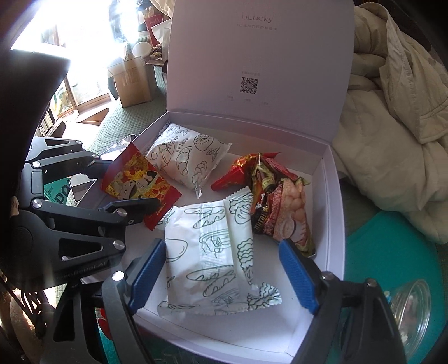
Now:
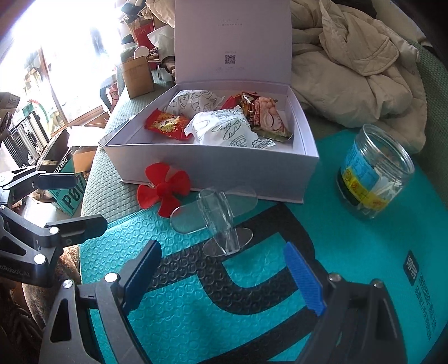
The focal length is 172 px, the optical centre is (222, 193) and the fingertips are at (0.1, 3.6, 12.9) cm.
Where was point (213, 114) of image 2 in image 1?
[198, 223]
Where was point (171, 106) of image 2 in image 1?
[149, 158]
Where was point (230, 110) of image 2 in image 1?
[230, 203]
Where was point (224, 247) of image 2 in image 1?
out of view
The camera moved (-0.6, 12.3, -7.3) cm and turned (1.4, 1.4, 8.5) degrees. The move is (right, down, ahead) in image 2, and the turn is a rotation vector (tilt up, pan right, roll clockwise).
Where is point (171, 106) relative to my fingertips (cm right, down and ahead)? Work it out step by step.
Same point in image 1: (149, 158)
Lens distortion: too large to triangulate
Depth by eye ≈ 25.2 cm
Right of the camera ≈ -8.5 cm
Down from the camera ≈ -14.5 cm
From the fingertips = (right, down, depth) - fingertips = (-8.5, -14.5, 25.2) - (0.1, 3.6, 12.9) = (-8.6, -18.1, 12.3) cm
Would the fingertips close on that exact spot? no
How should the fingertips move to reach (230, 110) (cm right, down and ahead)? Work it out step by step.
Same point in image 1: (230, 203)
Lens distortion: too large to triangulate
Depth by eye ≈ 20.8 cm
Right of the camera ≈ 1.0 cm
Down from the camera ≈ -11.0 cm
From the fingertips = (right, down, depth) - fingertips = (1.0, -11.0, 20.8) - (0.1, 3.6, 12.9) = (0.9, -14.6, 7.9) cm
Would the fingertips close on that exact spot? no
